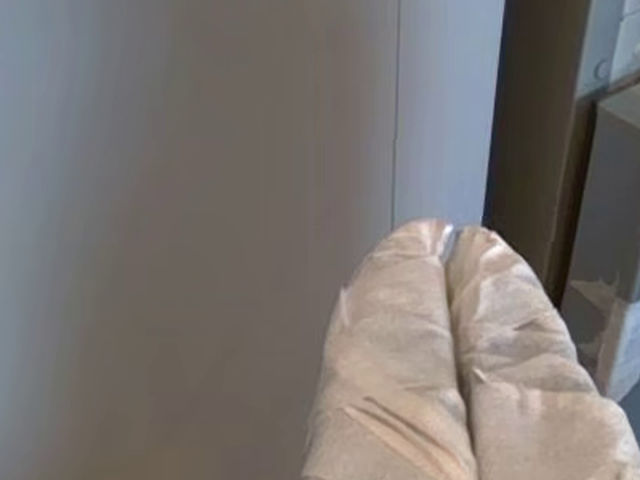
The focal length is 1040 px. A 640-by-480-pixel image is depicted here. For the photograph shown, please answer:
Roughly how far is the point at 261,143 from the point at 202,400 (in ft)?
0.45

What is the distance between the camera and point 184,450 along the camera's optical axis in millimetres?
519

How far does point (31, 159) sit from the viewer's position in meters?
0.37

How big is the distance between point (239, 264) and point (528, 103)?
19.0cm

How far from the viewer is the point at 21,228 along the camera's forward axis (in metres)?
0.39

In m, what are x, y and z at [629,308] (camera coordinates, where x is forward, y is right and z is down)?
(0.564, 0.169, 0.038)

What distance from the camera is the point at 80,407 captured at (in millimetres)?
453

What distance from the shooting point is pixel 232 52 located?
1.343 feet

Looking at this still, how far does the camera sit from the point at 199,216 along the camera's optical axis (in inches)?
17.40

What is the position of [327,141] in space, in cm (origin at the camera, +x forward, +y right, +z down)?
(46.9, 0.3, -4.3)

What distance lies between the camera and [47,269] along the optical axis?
15.84 inches

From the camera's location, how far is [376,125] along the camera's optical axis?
1.596ft

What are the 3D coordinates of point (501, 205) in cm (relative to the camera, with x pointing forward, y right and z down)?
(60.5, 10.5, -1.9)

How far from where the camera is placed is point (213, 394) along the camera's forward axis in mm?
509
